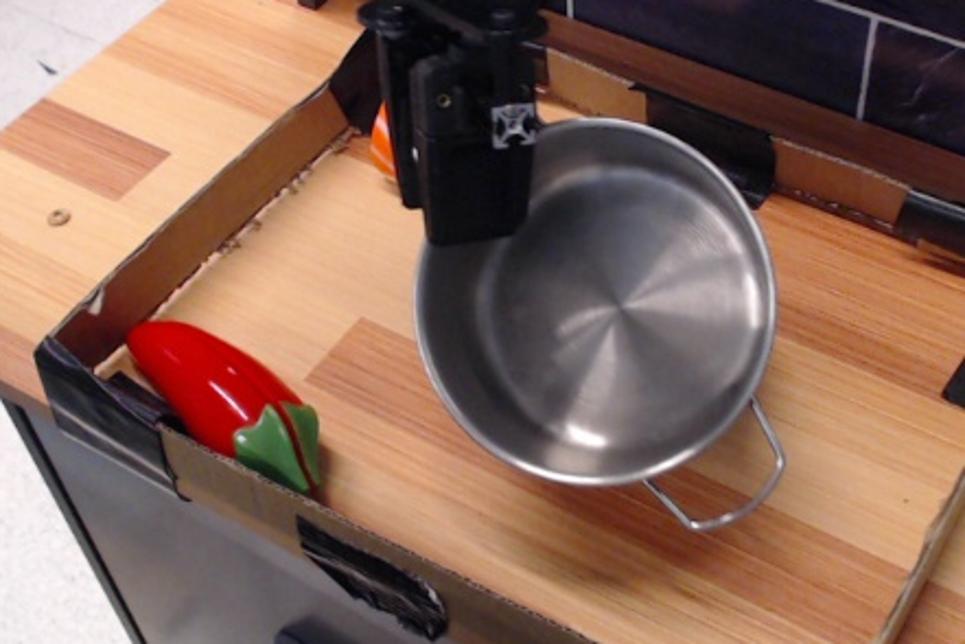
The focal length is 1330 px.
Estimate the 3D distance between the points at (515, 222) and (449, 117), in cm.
4.0
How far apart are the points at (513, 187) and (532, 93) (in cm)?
3.0
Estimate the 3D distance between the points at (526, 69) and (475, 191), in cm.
3.7
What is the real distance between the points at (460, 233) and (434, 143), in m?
0.031
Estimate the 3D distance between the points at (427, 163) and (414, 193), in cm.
4.1
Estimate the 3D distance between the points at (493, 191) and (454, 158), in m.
0.020
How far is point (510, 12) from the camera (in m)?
0.313
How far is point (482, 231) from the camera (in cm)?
35.0
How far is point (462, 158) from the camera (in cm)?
34.0
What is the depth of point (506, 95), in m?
0.307
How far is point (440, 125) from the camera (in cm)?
32.4
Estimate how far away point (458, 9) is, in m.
0.316
